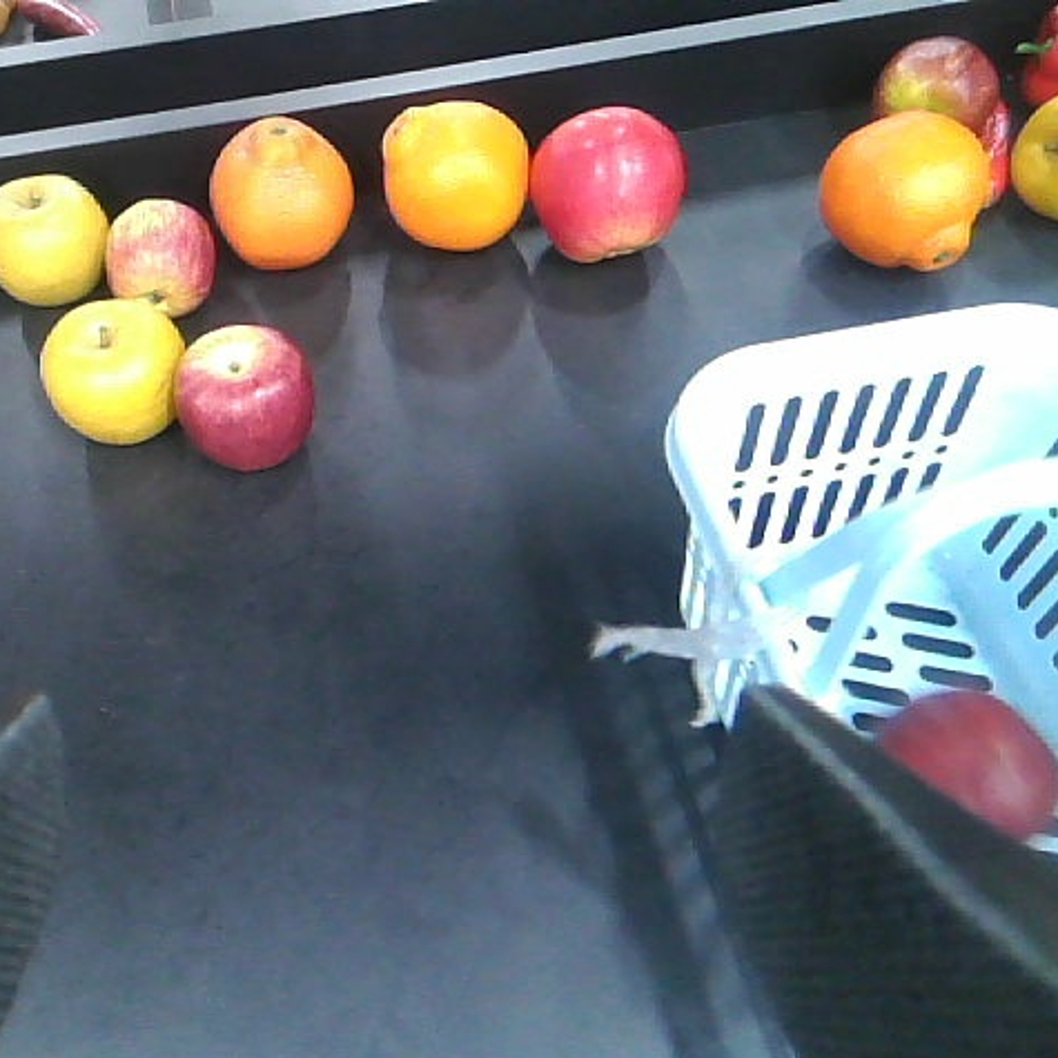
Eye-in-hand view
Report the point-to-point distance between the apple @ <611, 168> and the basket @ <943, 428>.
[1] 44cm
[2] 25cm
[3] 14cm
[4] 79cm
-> [2] 25cm
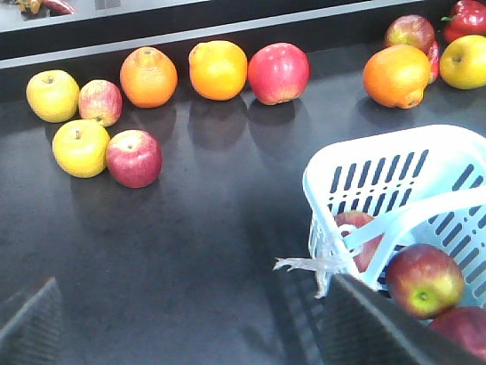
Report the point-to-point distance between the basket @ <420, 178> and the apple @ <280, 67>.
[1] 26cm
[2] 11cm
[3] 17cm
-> [1] 26cm
